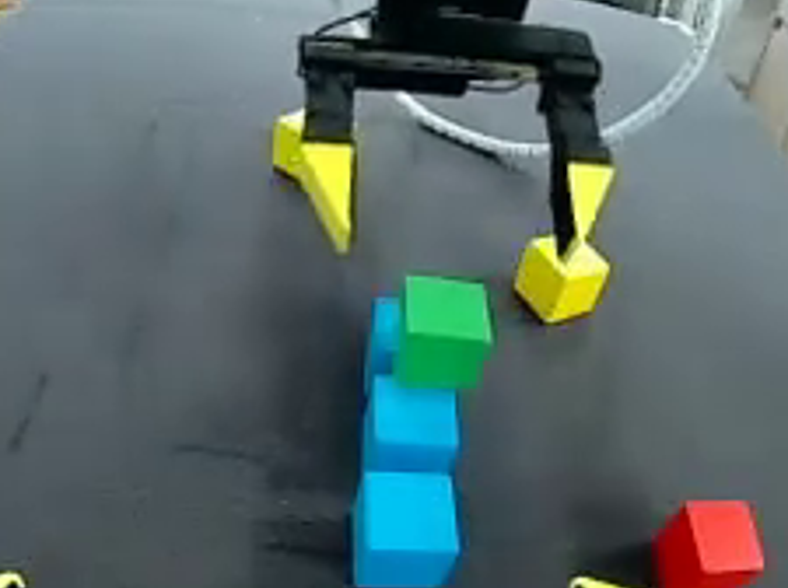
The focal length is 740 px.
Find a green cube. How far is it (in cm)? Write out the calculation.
Pixel: (443, 320)
Edge pixels: (441, 385), (451, 280)
Size in the image = √((451 - 441)² + (385 - 280)²) = 105 px
True size ≈ 3.8 cm
Distance from the camera = focal length × true size / size in the image = 740 × 3.8 / 105 = 26.8 cm
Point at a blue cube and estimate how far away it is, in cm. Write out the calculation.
Pixel: (404, 512)
Edge pixels: (355, 532), (457, 532)
Size in the image = 457 - 355 = 102 px
True size ≈ 3.3 cm
Distance from the camera = focal length × true size / size in the image = 740 × 3.3 / 102 = 23.9 cm
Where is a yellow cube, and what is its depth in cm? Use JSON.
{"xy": [558, 285], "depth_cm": 33.1}
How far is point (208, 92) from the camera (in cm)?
48.3
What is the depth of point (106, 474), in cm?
26.7
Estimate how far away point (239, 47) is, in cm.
53.9
